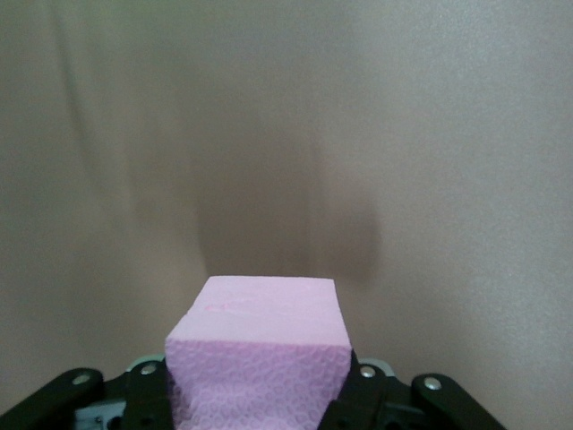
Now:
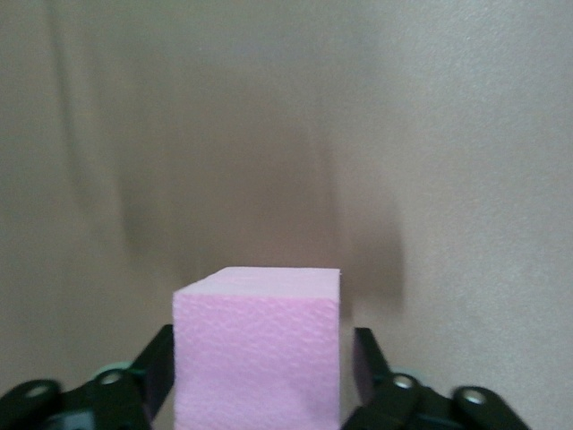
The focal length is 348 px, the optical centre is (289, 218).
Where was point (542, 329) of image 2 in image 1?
[496, 350]
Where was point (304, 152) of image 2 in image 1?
[292, 201]
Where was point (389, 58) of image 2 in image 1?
[362, 121]
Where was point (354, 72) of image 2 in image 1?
[332, 132]
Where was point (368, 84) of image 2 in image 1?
[344, 143]
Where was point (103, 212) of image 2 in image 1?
[115, 252]
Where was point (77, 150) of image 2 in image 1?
[90, 197]
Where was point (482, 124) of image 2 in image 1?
[441, 178]
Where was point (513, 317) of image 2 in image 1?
[473, 340]
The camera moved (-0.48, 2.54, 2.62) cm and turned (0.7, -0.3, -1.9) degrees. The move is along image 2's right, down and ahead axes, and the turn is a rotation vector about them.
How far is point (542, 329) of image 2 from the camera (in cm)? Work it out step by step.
Match in image 1: (496, 350)
Lens distortion: small
Without the rotation = (496, 350) rotated by (-0.7, 0.3, 1.9) degrees = (495, 362)
Disparity in x = 495 - 542 = -47 px
Pixels from centre = 495 - 289 = 206 px
Depth = (focal length * move right - pixels from centre * move ahead) / disparity = (348 * (-0.48) - 206 * 2.62) / (-47) = (-167.04 - 539.72) / (-47) = -706.76 / (-47) = 15.0 cm
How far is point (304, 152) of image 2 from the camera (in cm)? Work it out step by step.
Match in image 1: (292, 201)
Lens distortion: small
Without the rotation = (292, 201) rotated by (-0.7, 0.3, 1.9) degrees = (294, 205)
Disparity in y = 205 - 152 = 53 px
Pixels from centre = 205 - 218 = -13 px
Depth = (focal length * move down - pixels from centre * move ahead) / disparity = (348 * 2.54 - (-13) * 2.62) / 53 = (883.92 - (-34.06)) / 53 = 917.98 / 53 = 17.3 cm
